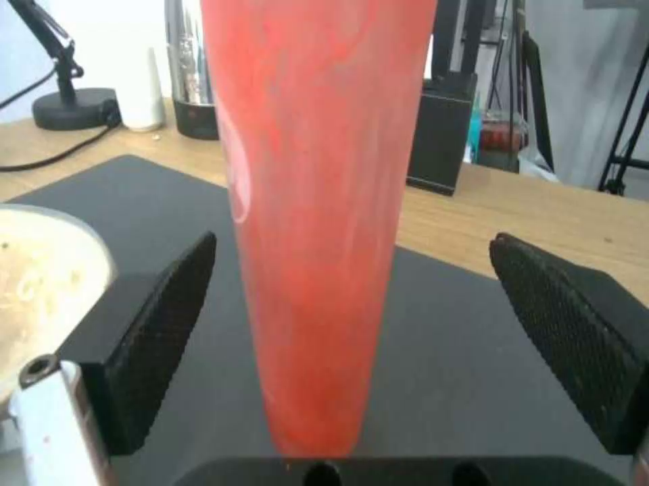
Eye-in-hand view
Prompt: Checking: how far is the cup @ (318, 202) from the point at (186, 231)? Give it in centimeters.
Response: Roughly 26.6 cm.

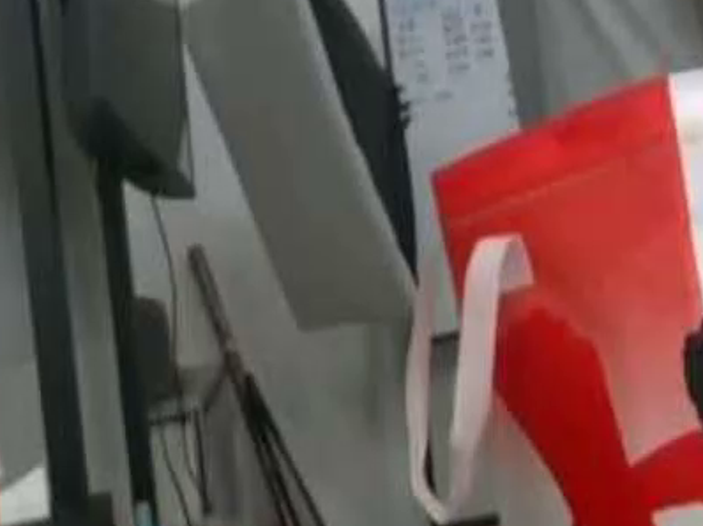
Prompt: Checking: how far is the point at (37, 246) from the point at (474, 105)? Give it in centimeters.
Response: Roughly 219.2 cm.

